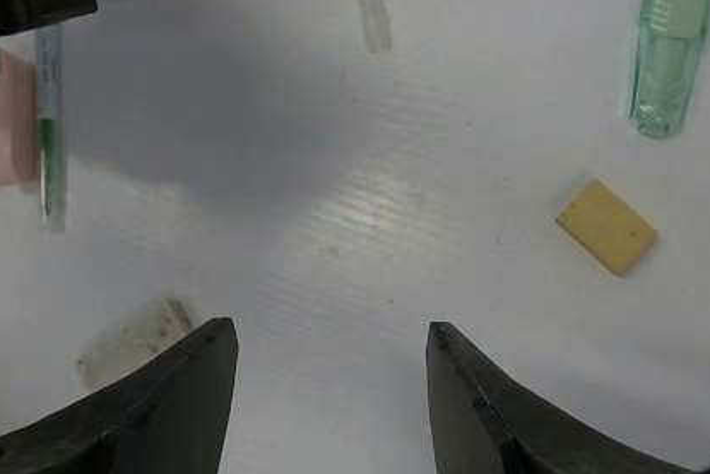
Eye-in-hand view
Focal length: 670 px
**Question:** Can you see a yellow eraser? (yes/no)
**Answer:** Yes

